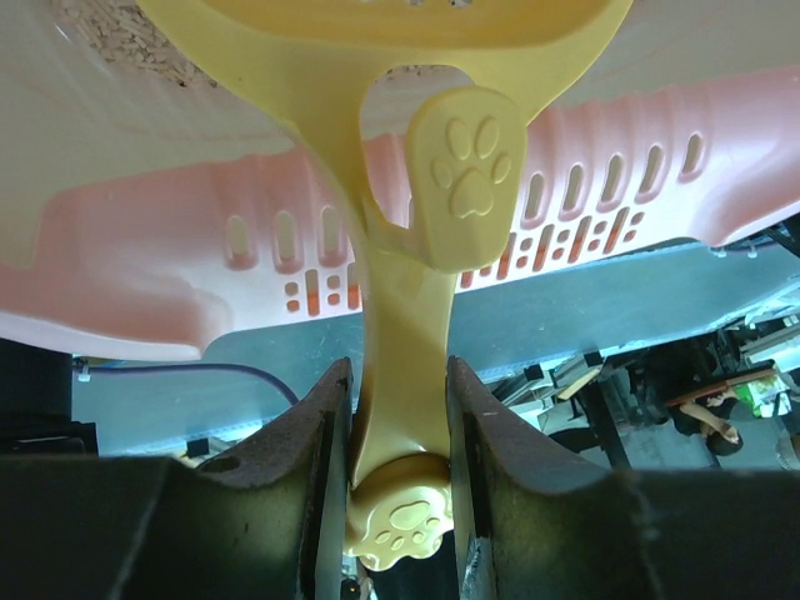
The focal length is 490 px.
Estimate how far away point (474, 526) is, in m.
0.076
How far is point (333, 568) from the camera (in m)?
0.086
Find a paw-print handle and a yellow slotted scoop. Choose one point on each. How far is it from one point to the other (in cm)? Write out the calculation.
Paw-print handle: at (468, 134), depth ≈ 8.2 cm
Yellow slotted scoop: at (304, 59), depth ≈ 8.0 cm
Offset across the image ≈ 3.0 cm
Depth offset = 8.2 - 8.0 = 0.2 cm
Straight-line distance = √(offset across the image² + depth offset²) = √(3.0² + 0.2²) = 3.0 cm
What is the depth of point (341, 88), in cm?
8.4
